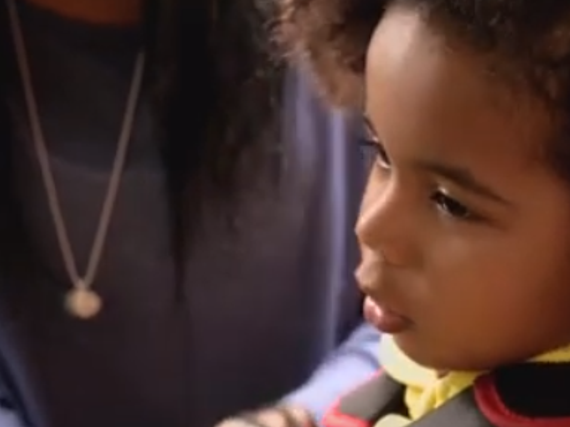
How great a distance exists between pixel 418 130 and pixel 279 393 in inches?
16.8

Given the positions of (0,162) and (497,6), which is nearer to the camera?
(497,6)

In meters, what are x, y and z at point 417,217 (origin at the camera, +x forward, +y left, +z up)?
(0.64, -0.06, 0.00)

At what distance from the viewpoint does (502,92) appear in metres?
0.60

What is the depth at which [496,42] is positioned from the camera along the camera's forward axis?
1.96 ft

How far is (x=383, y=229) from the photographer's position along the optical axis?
2.11 ft

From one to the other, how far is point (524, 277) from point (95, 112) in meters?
0.41

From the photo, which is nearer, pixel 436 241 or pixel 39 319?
pixel 436 241

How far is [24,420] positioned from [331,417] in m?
0.29

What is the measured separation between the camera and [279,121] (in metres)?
0.95

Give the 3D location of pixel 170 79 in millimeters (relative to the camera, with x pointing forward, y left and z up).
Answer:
(930, 74, 87)

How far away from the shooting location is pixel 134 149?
0.95 metres

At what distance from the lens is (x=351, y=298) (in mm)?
998

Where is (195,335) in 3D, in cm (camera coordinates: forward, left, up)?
(97, 6, -8)

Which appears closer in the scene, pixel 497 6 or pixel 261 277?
pixel 497 6

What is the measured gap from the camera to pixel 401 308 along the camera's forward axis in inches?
26.1

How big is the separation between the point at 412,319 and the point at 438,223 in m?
0.05

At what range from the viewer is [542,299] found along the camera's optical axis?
642 millimetres

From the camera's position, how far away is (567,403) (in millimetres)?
630

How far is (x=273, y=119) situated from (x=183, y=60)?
0.07 metres

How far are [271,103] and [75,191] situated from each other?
0.14 meters
